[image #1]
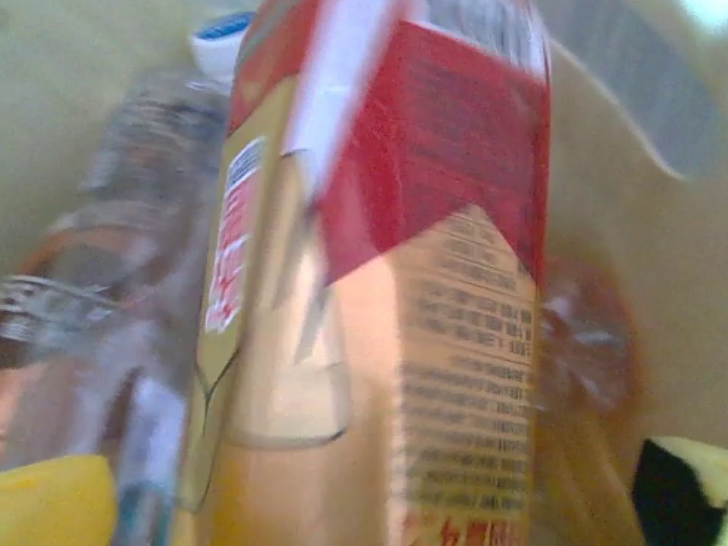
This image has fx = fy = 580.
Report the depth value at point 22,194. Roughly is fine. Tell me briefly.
Approximately 0.21 m.
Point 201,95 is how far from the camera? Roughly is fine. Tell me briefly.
About 0.21 m from the camera.
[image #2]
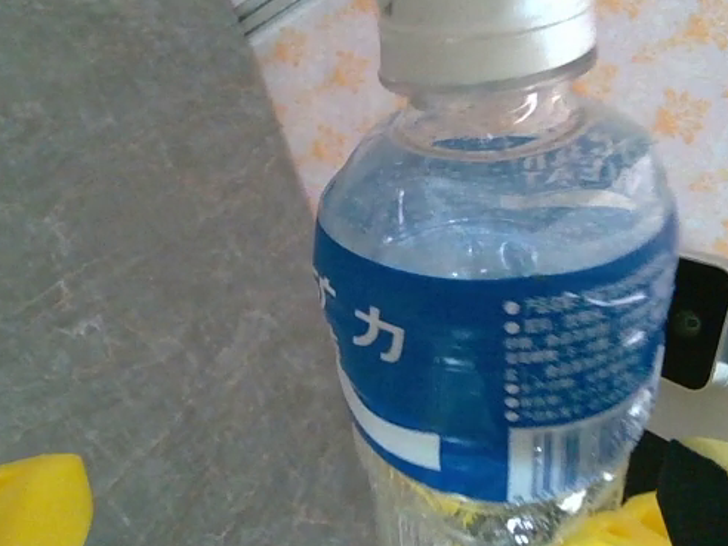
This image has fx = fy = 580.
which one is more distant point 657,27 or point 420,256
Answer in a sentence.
Point 657,27 lies farther out.
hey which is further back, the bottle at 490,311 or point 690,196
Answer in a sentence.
Point 690,196 sits farther back.
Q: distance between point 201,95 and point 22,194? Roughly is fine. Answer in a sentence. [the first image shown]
I get 0.07 m.
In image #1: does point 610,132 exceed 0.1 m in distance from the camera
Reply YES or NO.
YES
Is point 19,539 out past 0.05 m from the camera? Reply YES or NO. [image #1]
YES
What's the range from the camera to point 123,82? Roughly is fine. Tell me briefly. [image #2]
About 0.49 m.
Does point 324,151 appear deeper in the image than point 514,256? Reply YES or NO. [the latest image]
YES
